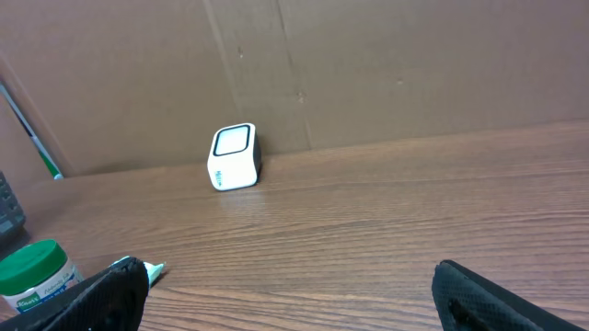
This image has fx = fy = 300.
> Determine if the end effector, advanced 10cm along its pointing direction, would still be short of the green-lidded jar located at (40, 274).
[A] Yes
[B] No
[A] Yes
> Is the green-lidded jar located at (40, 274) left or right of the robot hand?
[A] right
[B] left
[B] left
